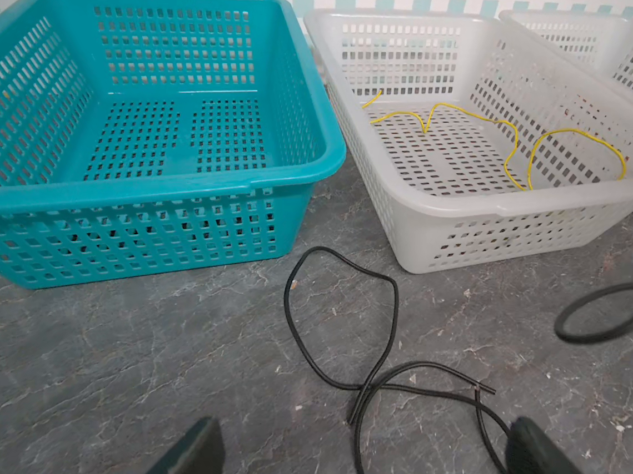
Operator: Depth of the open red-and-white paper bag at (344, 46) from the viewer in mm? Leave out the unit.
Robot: Not in this picture
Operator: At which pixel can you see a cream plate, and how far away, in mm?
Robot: Not visible
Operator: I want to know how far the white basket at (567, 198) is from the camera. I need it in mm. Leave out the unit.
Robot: 210
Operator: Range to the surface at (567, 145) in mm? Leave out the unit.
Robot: 354
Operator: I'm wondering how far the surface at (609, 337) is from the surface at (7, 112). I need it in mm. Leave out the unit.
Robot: 501
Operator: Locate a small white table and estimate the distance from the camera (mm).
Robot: Can't see any small white table
